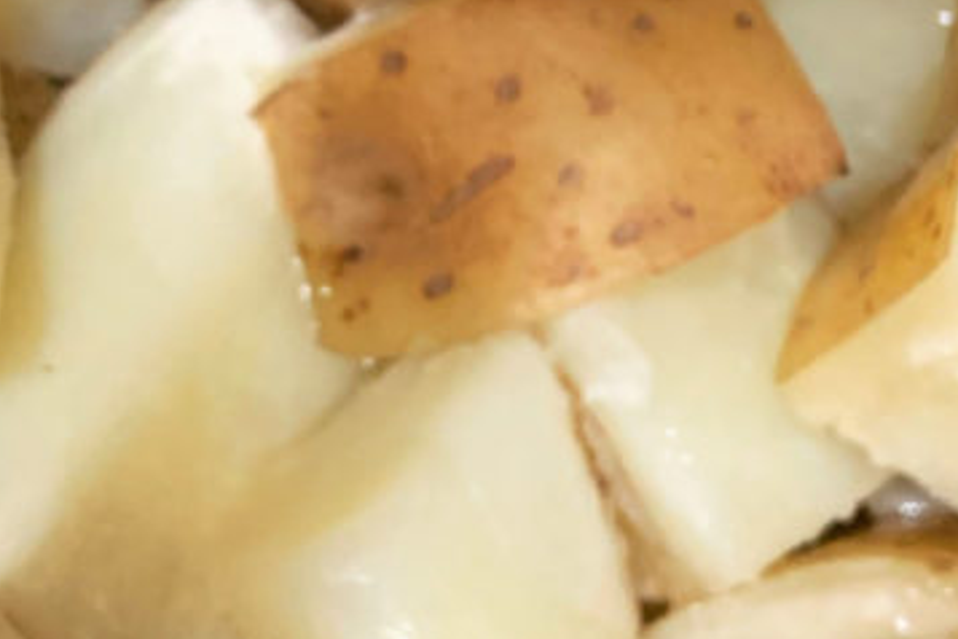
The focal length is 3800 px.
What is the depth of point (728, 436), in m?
0.26
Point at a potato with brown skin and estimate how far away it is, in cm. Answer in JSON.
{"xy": [543, 132], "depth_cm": 25.1}
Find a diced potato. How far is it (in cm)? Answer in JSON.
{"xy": [130, 361], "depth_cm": 25.6}
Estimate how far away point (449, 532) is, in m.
0.24
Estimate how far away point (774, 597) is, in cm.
25.7
